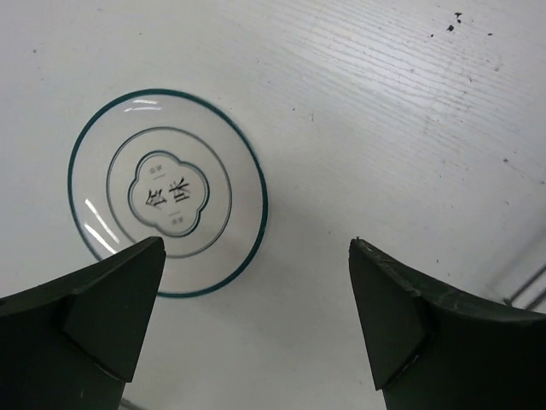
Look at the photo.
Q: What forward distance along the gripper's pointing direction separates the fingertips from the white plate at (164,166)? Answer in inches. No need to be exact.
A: 5
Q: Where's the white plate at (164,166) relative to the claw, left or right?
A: left
